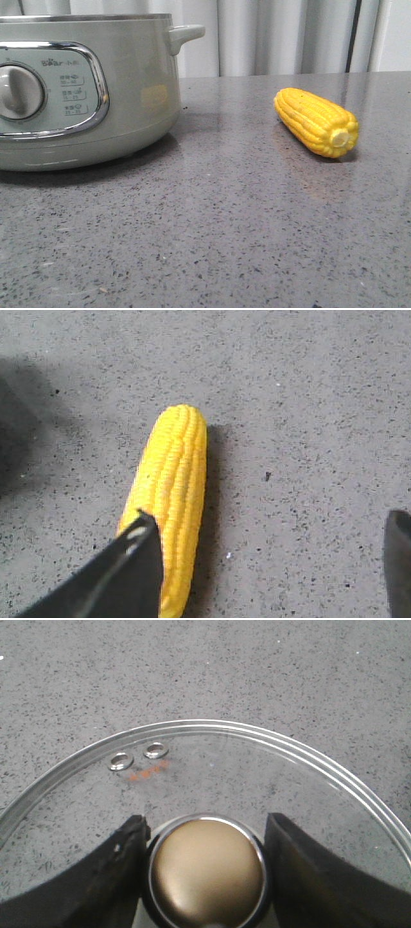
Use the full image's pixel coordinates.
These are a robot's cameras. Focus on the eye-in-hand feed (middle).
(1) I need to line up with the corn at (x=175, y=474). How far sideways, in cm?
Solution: 5.9 to the left
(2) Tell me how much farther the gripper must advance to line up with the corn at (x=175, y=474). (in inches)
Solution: 7.1
